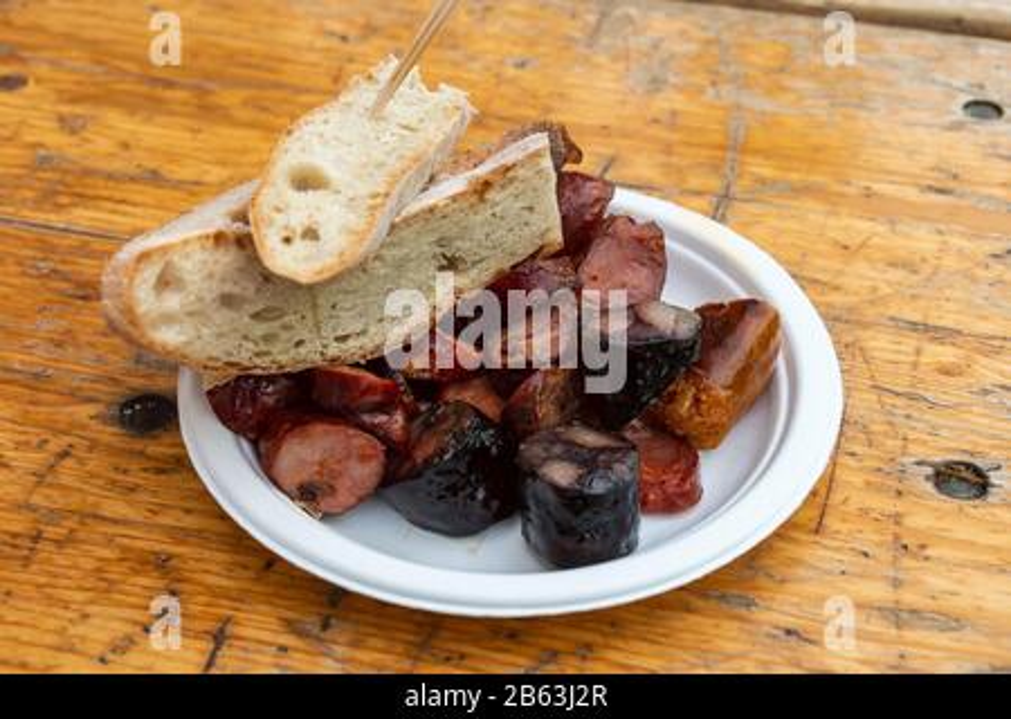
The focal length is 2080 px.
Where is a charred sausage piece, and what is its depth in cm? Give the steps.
Pixel: (724, 371)
Edges: (686, 437), (764, 302)
Size in pixels = √((764 - 686)² + (437 - 302)²) = 156 px
Actual size ≈ 4.9 cm
Distance from the camera = focal length · actual size / size in pixels = 2080 · 4.9 / 156 = 65.3 cm
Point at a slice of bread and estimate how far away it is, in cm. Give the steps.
Pixel: (333, 315)
Edges: (113, 324), (558, 212)
Size in pixels = √((558 - 113)² + (324 - 212)²) = 459 px
Actual size ≈ 14.1 cm
Distance from the camera = focal length · actual size / size in pixels = 2080 · 14.1 / 459 = 63.9 cm
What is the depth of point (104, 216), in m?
0.797
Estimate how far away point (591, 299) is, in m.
0.660
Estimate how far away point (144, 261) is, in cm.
60.8
